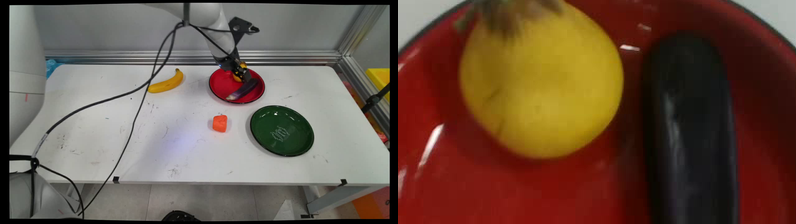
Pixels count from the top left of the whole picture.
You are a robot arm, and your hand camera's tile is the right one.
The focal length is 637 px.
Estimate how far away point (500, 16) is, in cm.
24.4
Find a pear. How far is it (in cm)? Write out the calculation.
Position in the image: (540, 84)
Edges: (468, 13), (602, 130)
Apparent size = sqrt((602 - 468)**2 + (130 - 13)**2) = 178 px
Real size ~ 7.5 cm
Distance from the camera = focal length * real size / apparent size = 637 * 7.5 / 178 = 26.8 cm
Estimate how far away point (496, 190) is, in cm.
29.2
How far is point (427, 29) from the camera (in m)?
0.279
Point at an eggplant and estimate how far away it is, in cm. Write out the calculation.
Position in the image: (691, 197)
Edges: (651, 216), (737, 209)
Apparent size = sqrt((737 - 651)**2 + (216 - 209)**2) = 86 px
Real size ~ 3.6 cm
Distance from the camera = focal length * real size / apparent size = 637 * 3.6 / 86 = 26.7 cm
